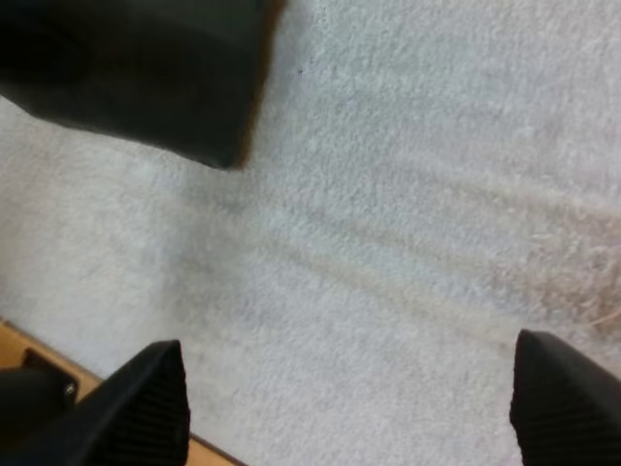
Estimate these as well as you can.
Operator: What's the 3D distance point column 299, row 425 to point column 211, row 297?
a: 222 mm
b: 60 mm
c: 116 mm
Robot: c
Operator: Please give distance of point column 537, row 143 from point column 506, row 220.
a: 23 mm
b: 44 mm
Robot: b
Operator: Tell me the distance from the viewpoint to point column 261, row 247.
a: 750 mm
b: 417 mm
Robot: b
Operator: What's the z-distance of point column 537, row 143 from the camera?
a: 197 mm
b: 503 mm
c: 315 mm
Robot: c
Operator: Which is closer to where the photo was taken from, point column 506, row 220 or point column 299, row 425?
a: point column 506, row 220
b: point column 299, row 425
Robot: a
